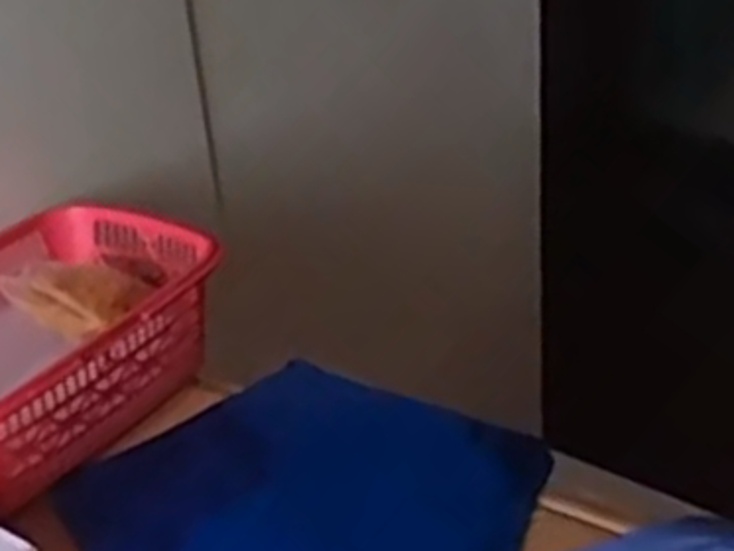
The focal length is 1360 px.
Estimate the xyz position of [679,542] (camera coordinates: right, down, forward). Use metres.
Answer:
(0.147, 0.126, 0.645)

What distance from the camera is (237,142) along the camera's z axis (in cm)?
137.8

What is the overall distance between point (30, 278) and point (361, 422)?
199 millimetres

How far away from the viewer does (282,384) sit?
0.763m

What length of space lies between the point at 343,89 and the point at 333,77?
0.051 feet

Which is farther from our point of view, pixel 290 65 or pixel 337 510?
pixel 290 65

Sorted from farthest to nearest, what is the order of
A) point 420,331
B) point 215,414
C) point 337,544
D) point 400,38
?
1. point 420,331
2. point 400,38
3. point 215,414
4. point 337,544

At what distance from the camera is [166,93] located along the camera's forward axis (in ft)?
2.956

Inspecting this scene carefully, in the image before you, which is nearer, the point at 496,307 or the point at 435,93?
the point at 435,93

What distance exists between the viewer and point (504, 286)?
61.40 inches

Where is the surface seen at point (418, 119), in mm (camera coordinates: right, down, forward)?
(52, -160, 1404)

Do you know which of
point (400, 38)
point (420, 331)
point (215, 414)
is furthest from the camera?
point (420, 331)

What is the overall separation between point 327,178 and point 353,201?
0.136ft

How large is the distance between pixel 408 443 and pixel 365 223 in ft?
2.483

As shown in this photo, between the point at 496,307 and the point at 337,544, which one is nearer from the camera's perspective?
the point at 337,544

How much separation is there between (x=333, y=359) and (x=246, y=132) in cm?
29.4

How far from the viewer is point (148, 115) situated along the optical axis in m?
0.891

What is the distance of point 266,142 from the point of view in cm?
138.7

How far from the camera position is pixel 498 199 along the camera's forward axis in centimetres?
149.5

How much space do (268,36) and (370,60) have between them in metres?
0.105

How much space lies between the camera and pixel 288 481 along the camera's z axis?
2.296 ft

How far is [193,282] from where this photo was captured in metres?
0.754

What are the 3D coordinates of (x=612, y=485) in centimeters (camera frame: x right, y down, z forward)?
(23.8, 20.3, 132.5)
